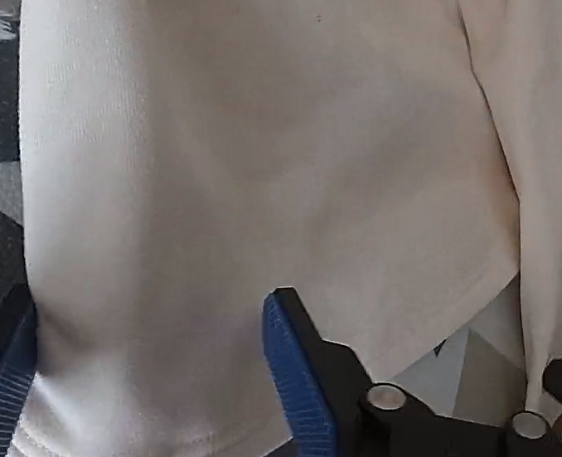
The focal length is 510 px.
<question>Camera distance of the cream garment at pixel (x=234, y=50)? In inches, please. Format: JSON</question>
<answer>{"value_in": 4.9}</answer>
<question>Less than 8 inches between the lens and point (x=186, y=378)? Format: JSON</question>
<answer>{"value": true}</answer>
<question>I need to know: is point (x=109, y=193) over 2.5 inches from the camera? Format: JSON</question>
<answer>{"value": true}</answer>
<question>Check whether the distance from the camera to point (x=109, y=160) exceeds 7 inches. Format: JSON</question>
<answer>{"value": false}</answer>
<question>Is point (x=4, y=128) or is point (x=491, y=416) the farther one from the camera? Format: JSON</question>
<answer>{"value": "point (x=491, y=416)"}</answer>
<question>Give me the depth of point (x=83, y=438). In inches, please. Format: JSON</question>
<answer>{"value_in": 3.9}</answer>
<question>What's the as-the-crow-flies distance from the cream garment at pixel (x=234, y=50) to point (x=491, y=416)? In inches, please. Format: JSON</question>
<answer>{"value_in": 8.2}</answer>
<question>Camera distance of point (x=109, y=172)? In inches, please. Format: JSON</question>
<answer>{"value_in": 3.6}</answer>
